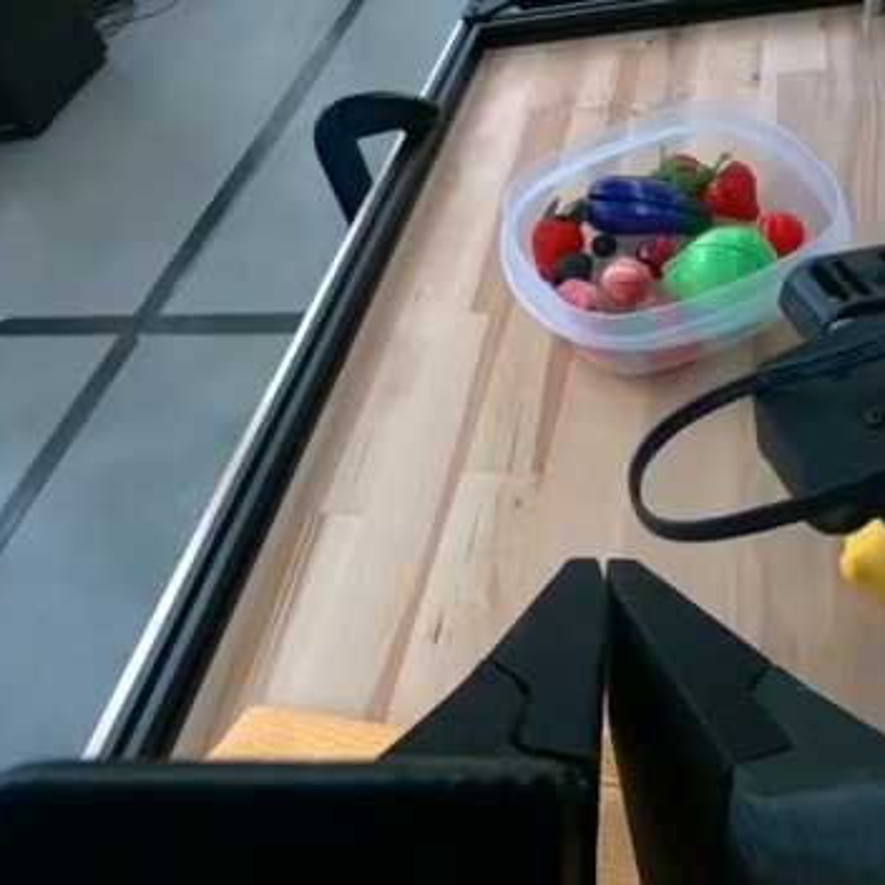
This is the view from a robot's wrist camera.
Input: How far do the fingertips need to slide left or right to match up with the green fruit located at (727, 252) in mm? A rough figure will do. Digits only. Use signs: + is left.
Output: -81
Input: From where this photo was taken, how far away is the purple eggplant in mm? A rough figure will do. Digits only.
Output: 461
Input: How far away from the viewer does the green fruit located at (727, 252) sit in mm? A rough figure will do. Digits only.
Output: 406
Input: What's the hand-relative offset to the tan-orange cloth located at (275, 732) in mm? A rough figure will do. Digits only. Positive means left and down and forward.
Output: [+122, +166, +182]
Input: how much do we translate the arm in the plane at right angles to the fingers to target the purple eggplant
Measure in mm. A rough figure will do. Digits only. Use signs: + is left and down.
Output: [-44, -35]
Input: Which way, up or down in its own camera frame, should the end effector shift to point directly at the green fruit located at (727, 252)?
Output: up
